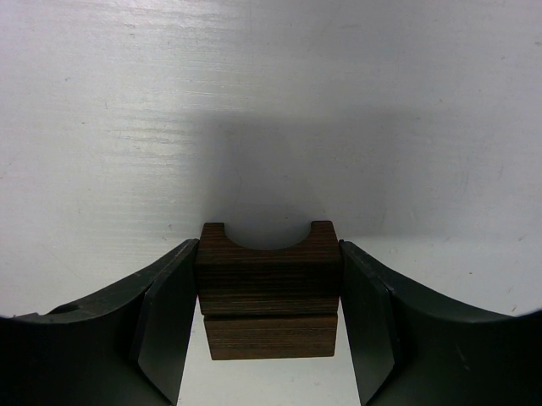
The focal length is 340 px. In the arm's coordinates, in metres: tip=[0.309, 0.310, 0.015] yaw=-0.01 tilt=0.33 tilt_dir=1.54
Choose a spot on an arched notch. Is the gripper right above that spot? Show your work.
Arched notch: pixel (269, 266)
Where the gripper would land: (268, 248)
Gap right in the picture: about 0.000 m
Gap up in the picture: about 0.004 m
Picture right, in the arm's axes = (cos(yaw), sin(yaw)) = (cos(-0.01), sin(-0.01)) = (1.000, -0.010)
Picture up, in the arm's axes = (-sin(yaw), cos(yaw)) = (0.010, 1.000)
Move = gap right * picture right + gap up * picture up = 0.000 * (1.000, -0.010) + 0.004 * (0.010, 1.000) = (0.000, 0.004) m
Target = tip + move = (0.309, 0.310) + (0.000, 0.004) = (0.309, 0.314) m
Distance to move = sqrt(0.000^2 + 0.004^2) = 0.004 m
Lined up (within 0.02 m)? 0.004 < 0.02, so yes
